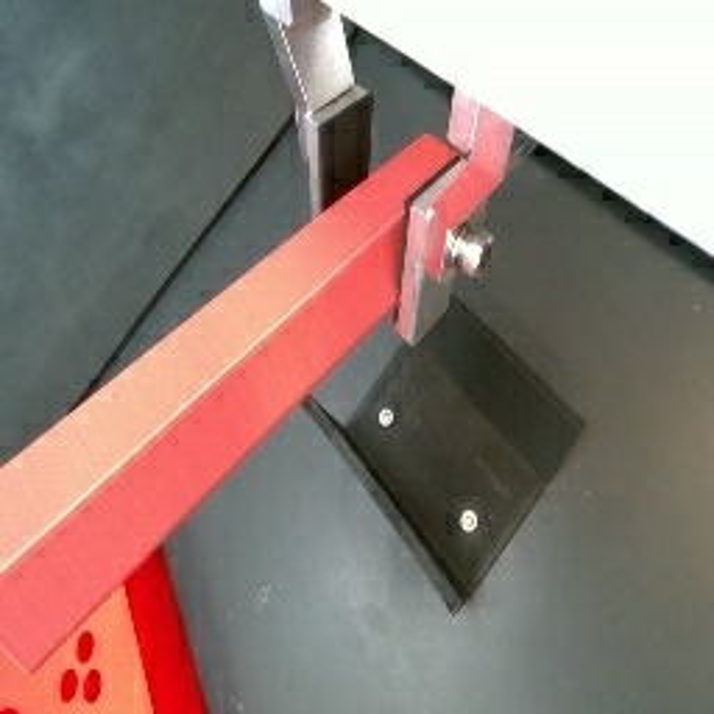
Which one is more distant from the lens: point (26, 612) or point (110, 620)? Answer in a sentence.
Depth comparison of point (26, 612) and point (110, 620): the farther is point (110, 620).
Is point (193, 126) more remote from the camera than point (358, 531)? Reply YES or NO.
YES
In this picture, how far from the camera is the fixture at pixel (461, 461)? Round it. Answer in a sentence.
The fixture at pixel (461, 461) sits 0.29 meters from the camera.
